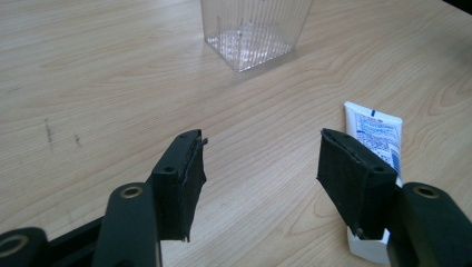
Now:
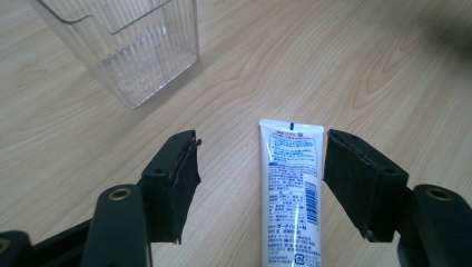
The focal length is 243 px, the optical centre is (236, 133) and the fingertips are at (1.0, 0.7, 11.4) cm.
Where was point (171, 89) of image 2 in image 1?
[270, 65]
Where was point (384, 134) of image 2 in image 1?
[457, 140]
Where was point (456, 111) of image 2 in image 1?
out of view
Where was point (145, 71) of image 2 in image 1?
[249, 48]
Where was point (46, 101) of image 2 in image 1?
[169, 52]
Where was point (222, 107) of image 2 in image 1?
[312, 87]
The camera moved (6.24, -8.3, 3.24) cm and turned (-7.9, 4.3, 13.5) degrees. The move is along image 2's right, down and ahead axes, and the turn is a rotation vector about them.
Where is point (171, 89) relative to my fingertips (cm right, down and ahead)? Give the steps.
Same point in image 1: (270, 65)
Lens distortion: small
Without the rotation = (270, 65) rotated by (7.9, -4.3, -13.5) degrees = (231, 24)
Disparity in y = 24 - 89 = -65 px
Pixels from centre = 24 - 133 = -109 px
Depth = (focal length * move down - pixels from centre * move ahead) / disparity = (243 * (-8.3) - (-109) * 3.24) / (-65) = (-2016.9 - (-353.16)) / (-65) = -1663.74 / (-65) = 25.6 cm
Right of the camera = (x - centre x) * depth / focal length = (171 - 236) * 25.6 / 243 = -6.8 cm
Down from the camera = (y - centre y) * depth / focal length = (89 - 133) * 25.6 / 243 = -4.6 cm
Offset = (right, down, depth) - fingertips = (-6.8, -4.6, 25.6) - (1.0, 0.7, 11.4) = (-7.8, -5.3, 14.2) cm
Between the fingers? no
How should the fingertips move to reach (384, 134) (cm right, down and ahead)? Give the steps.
Same point in image 1: (457, 140)
Lens distortion: small
Without the rotation = (457, 140) rotated by (7.9, -4.3, -13.5) degrees = (422, 60)
Disparity in y = 60 - 134 = -74 px
Pixels from centre = 60 - 133 = -73 px
Depth = (focal length * move down - pixels from centre * move ahead) / disparity = (243 * (-8.3) - (-73) * 3.24) / (-74) = (-2016.9 - (-236.52)) / (-74) = -1780.38 / (-74) = 24.1 cm
Right of the camera: about 14.9 cm
Down from the camera: about 0.0 cm
Offset = (right, down, depth) - fingertips = (14.9, 0.0, 24.1) - (1.0, 0.7, 11.4) = (13.9, -0.7, 12.7) cm
Between the fingers? no
